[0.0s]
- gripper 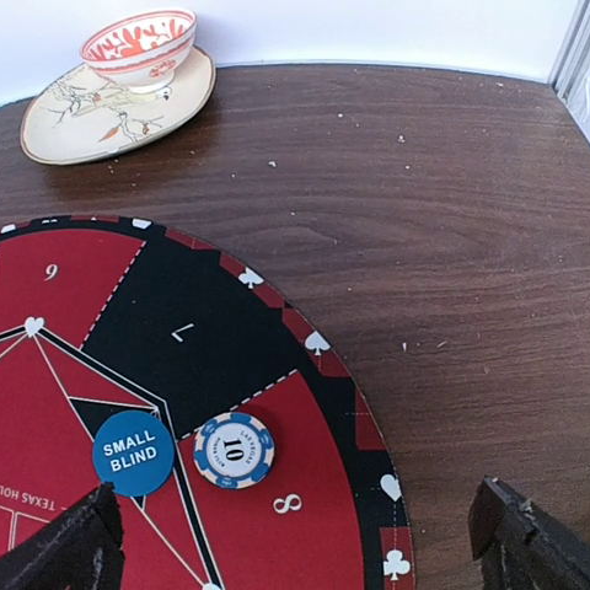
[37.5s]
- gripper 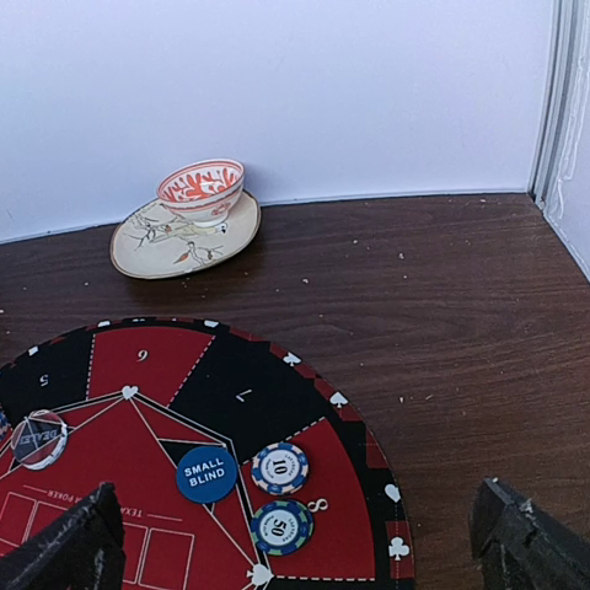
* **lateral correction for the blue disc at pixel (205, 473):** Left by 6.9 centimeters
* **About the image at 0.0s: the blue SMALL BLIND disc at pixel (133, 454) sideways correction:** Left by 8.8 centimeters
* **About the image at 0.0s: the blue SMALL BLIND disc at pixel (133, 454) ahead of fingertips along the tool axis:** 8.8 centimeters
